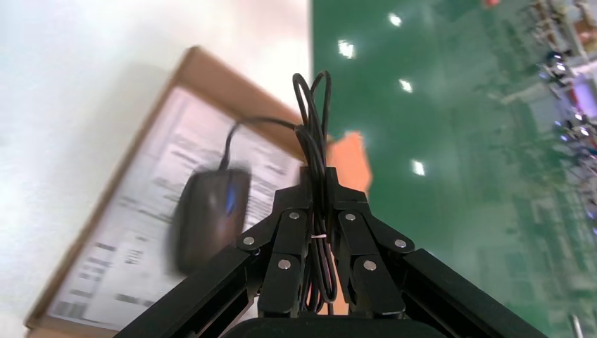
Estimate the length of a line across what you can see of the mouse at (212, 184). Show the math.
Real size ≈ 5.4 cm
Edge pixels: (193, 174), (247, 203)
Apparent size = √((247 − 193)² + (203 − 174)²) = 61 px
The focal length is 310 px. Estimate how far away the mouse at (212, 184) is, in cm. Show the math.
Depth = focal length × real size ÷ apparent size = 310 × 5.4 ÷ 61 = 27.4 cm
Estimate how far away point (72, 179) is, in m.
0.235
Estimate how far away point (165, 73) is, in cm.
30.0
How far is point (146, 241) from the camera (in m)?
0.251
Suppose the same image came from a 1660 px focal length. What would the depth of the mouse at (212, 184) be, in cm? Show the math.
Depth = focal length × real size ÷ apparent size = 1660 × 5.4 ÷ 61 = 147.0 cm
